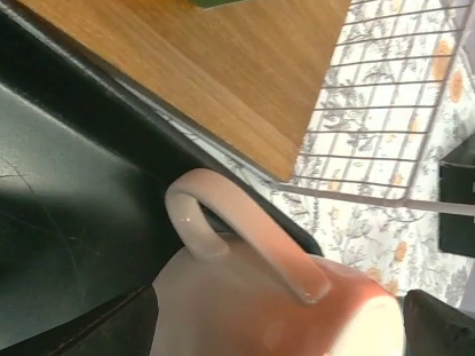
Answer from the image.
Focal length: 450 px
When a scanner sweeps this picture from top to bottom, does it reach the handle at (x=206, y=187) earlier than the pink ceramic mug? Yes
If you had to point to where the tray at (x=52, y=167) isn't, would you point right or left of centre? Right
